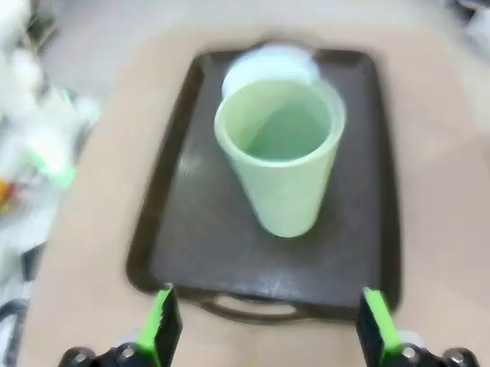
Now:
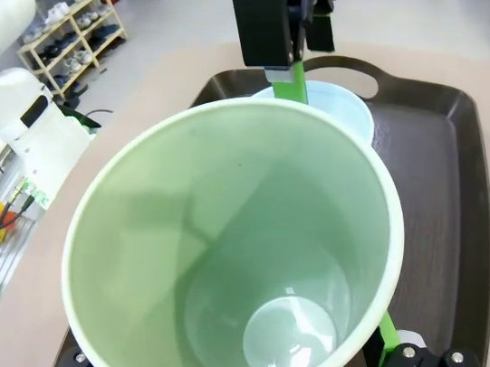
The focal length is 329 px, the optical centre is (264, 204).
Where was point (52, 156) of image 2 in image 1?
[57, 126]
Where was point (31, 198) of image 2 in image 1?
[36, 168]
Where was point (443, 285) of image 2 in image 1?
[368, 163]
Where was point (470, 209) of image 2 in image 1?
[380, 121]
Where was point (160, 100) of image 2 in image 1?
[157, 71]
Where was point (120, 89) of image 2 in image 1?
[64, 71]
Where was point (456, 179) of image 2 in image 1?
[371, 106]
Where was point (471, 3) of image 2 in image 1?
out of view
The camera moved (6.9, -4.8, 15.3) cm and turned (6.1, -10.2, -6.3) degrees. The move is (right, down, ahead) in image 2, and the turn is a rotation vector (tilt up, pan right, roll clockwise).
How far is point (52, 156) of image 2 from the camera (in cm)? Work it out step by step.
Same point in image 1: (57, 126)
Lens distortion: too large to triangulate
Depth by eye ≈ 46.7 cm
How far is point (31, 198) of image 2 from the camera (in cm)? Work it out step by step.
Same point in image 1: (36, 168)
Lens distortion: too large to triangulate
Depth by eye ≈ 50.4 cm
